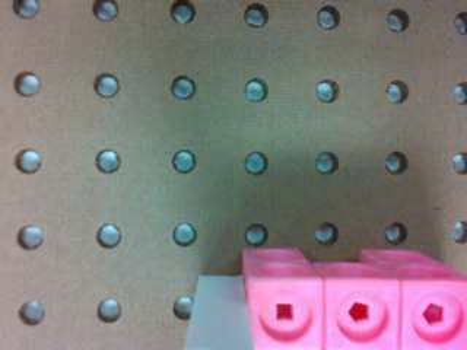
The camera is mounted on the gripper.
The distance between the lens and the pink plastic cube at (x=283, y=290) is 12 centimeters.
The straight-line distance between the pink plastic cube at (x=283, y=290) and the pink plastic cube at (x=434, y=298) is 4 centimeters.
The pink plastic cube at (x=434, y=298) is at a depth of 12 centimeters.
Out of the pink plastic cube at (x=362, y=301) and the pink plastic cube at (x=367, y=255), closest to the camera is the pink plastic cube at (x=362, y=301).
